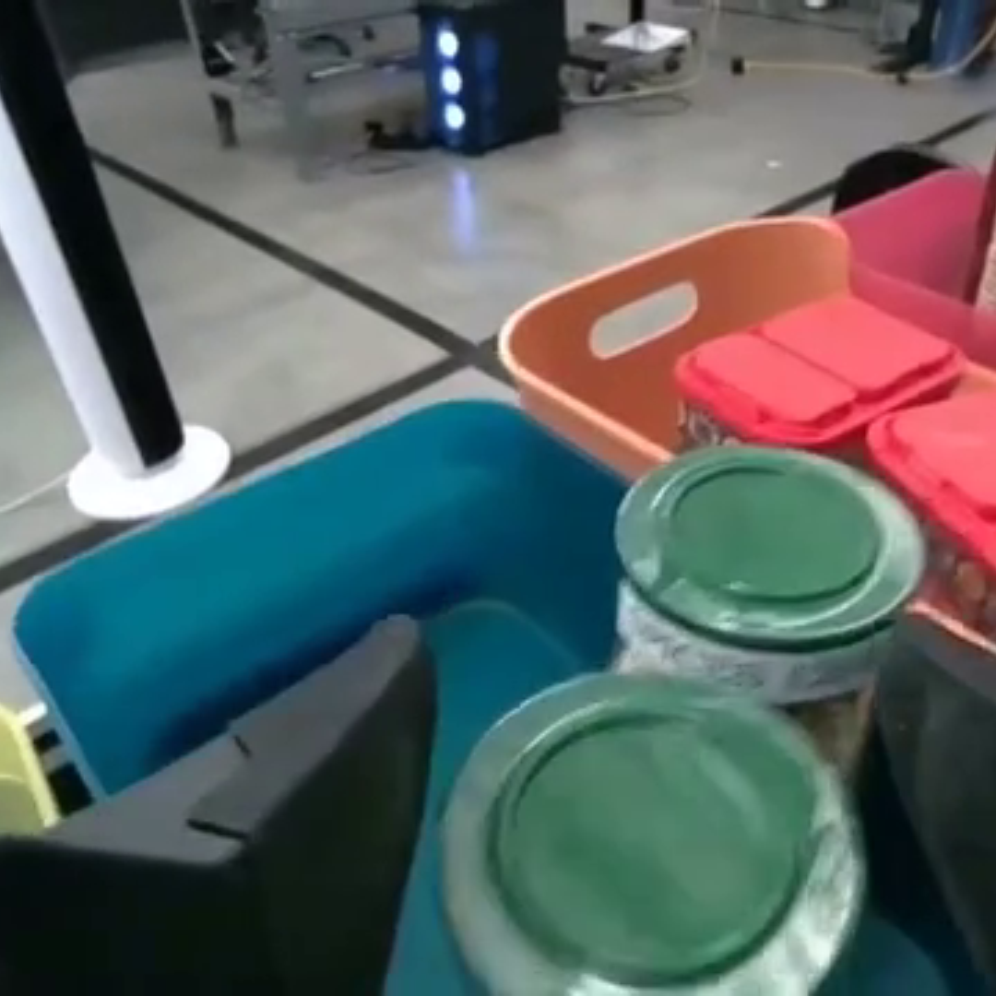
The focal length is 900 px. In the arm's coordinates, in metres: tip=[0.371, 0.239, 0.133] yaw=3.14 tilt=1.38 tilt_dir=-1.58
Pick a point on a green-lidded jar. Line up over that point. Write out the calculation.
Green-lidded jar: pixel (646, 828)
Where the gripper would land: (651, 712)
Offset right in the picture ≈ -0.002 m
Offset up in the picture ≈ -0.015 m
Picture right, in the arm's axes = (cos(yaw), sin(yaw)) = (cos(3.14), sin(3.14)) = (-1.000, 0.002)
Picture up, in the arm's axes = (-sin(yaw), cos(yaw)) = (-0.002, -1.000)
Move = offset right * picture right + offset up * picture up = -0.002 * (-1.000, 0.002) + (-0.015) * (-0.002, -1.000) = (0.002, 0.015) m
New position = tip + move = (0.371, 0.239) + (0.002, 0.015) = (0.373, 0.254) m
Distance to move = sqrt(0.002^2 + 0.015^2) = 0.015 m
Already lined up (within 0.02 m)? 0.015 < 0.02, so yes
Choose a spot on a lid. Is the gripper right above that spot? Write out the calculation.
Lid: pixel (507, 886)
Where the gripper would land: (651, 712)
Offset right in the picture ≈ -0.017 m
Offset up in the picture ≈ -0.022 m
Picture right, in the arm's axes = (cos(yaw), sin(yaw)) = (cos(3.14), sin(3.14)) = (-1.000, 0.002)
Picture up, in the arm's axes = (-sin(yaw), cos(yaw)) = (-0.002, -1.000)
Move = offset right * picture right + offset up * picture up = -0.017 * (-1.000, 0.002) + (-0.022) * (-0.002, -1.000) = (0.017, 0.022) m
New position = tip + move = (0.371, 0.239) + (0.017, 0.022) = (0.388, 0.261) m
Distance to move = sqrt(0.017^2 + 0.022^2) = 0.028 m
Lined up (within 0.02 m)? 0.028 >= 0.02, so no
